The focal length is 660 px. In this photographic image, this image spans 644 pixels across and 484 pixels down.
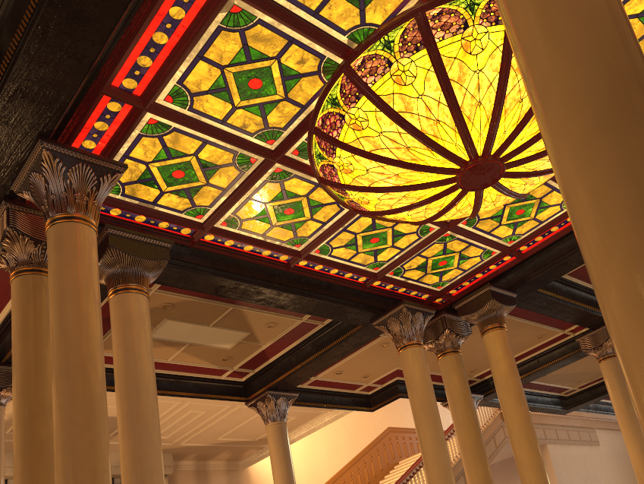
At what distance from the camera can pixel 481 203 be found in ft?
21.9

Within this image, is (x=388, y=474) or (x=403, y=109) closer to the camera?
(x=403, y=109)

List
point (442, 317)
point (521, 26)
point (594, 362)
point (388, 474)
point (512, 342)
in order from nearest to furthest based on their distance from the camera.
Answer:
1. point (521, 26)
2. point (442, 317)
3. point (512, 342)
4. point (594, 362)
5. point (388, 474)

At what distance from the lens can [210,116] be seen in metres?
5.89

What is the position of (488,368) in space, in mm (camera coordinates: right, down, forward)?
(3346, 2474, 12752)

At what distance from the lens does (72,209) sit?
5.39 m

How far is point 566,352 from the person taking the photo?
1215cm

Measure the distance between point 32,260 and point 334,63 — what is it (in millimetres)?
2972

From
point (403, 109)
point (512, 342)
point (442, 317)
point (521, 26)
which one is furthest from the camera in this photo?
point (512, 342)

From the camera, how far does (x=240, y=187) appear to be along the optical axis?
263 inches

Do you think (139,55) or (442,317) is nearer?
(139,55)

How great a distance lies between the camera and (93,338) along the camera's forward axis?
4903 mm

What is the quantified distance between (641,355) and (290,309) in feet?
22.9

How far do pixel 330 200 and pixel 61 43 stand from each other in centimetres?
305

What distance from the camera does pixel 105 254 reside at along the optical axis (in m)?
6.37

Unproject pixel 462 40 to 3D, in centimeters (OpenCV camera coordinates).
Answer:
(104, -148, 526)

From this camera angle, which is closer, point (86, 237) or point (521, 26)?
point (521, 26)

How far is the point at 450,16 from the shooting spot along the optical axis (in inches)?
205

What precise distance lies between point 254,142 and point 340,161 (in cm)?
78

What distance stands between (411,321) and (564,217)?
7.70 feet

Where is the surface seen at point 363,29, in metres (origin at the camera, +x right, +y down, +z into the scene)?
(0.31, -1.56, 5.39)

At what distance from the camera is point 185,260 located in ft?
23.9

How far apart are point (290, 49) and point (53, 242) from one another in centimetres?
228
